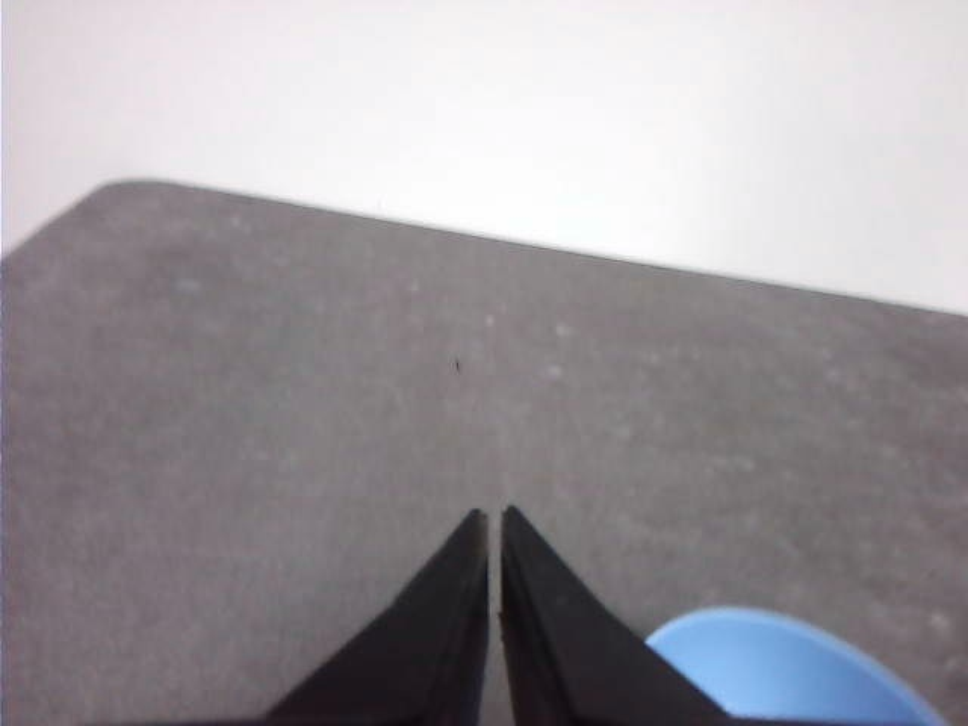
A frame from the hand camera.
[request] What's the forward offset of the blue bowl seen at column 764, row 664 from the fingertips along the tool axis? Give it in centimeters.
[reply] 12.0 cm
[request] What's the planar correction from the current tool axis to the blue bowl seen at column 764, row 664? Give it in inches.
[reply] Right: 4.4 in and down: 5.8 in
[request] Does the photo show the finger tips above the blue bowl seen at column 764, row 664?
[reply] Yes
